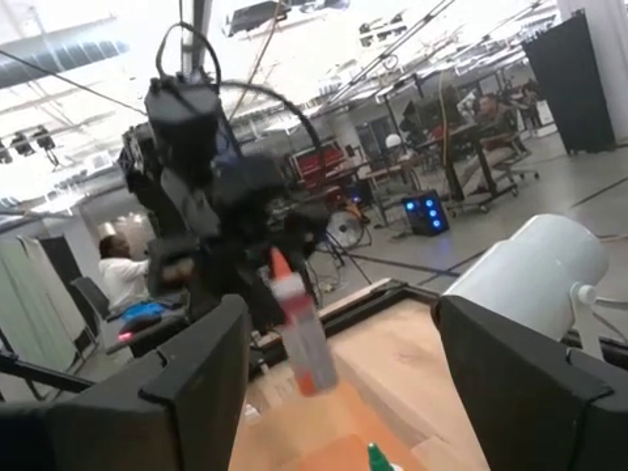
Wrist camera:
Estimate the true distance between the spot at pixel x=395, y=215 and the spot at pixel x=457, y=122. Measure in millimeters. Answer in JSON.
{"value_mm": 1313}

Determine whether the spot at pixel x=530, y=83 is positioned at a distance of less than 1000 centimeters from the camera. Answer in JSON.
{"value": true}

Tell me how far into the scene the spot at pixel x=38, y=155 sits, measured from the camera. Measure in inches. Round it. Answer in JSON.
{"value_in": 176}

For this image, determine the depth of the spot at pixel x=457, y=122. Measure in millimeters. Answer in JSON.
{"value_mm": 5081}

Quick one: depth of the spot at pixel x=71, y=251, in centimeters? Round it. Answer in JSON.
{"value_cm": 473}

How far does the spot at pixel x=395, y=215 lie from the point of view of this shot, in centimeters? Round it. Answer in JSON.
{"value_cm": 522}

